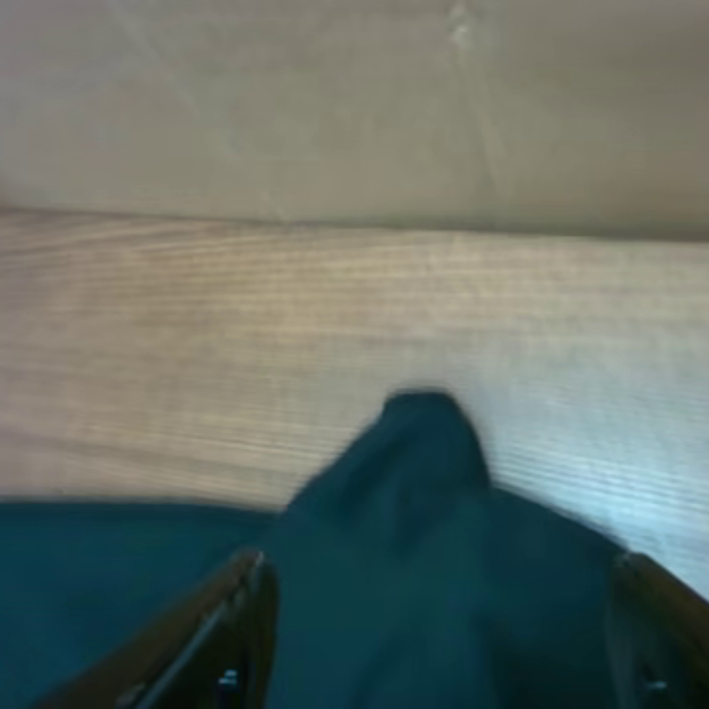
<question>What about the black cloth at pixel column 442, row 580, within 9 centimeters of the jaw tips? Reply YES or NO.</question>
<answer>NO</answer>
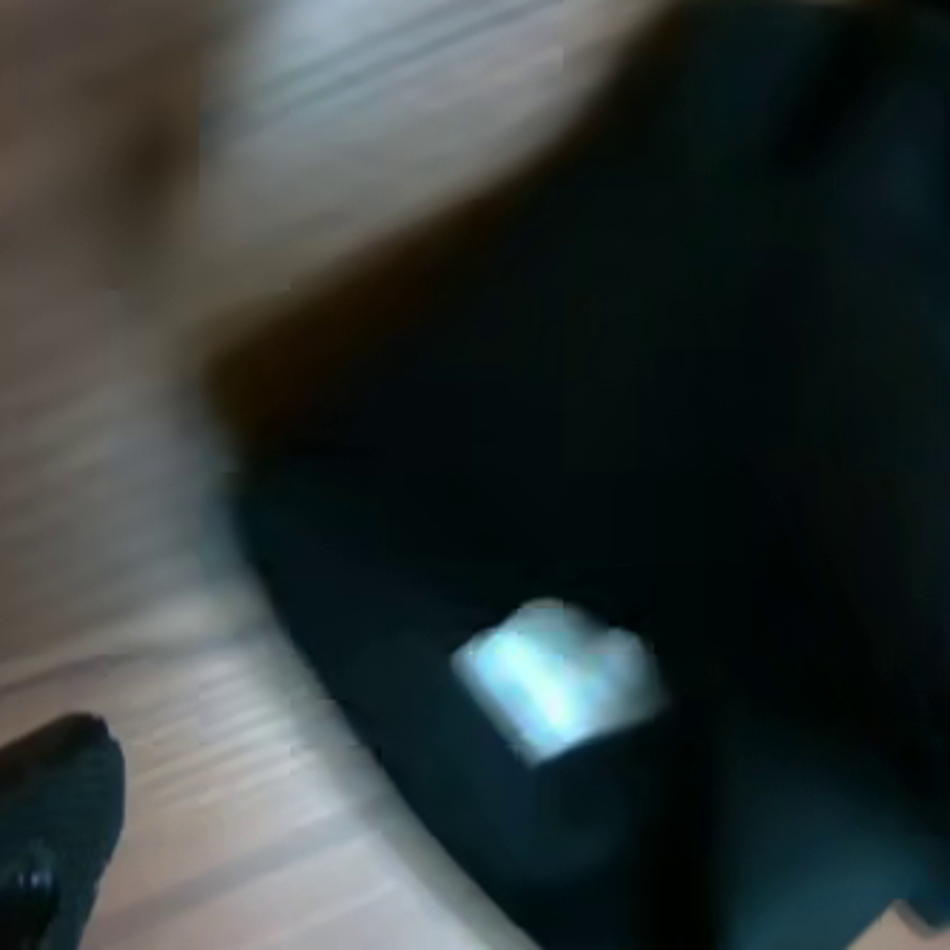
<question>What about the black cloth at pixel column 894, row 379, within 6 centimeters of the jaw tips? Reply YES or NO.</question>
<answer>NO</answer>
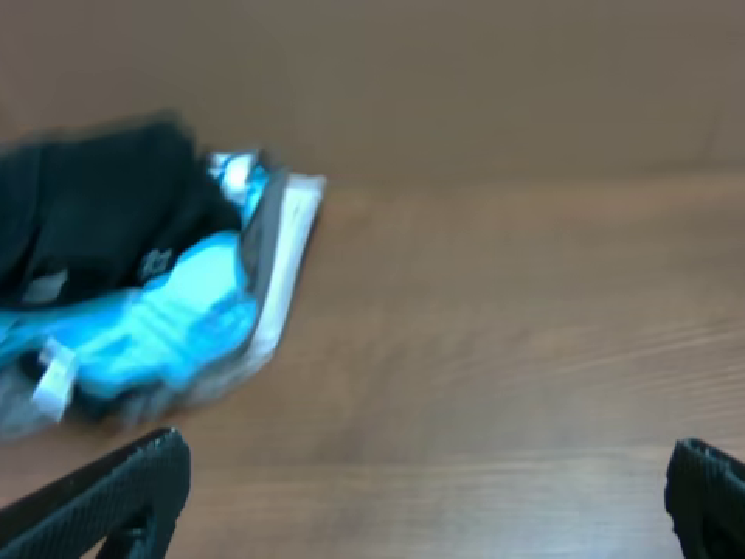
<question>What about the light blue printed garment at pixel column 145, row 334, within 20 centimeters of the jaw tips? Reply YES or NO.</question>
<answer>NO</answer>
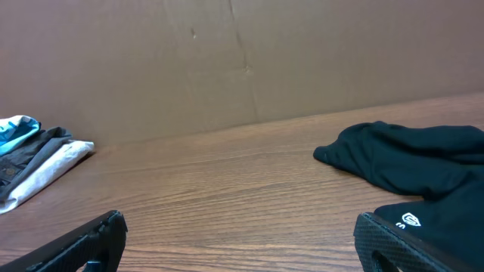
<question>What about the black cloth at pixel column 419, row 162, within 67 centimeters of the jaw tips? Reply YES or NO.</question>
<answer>YES</answer>
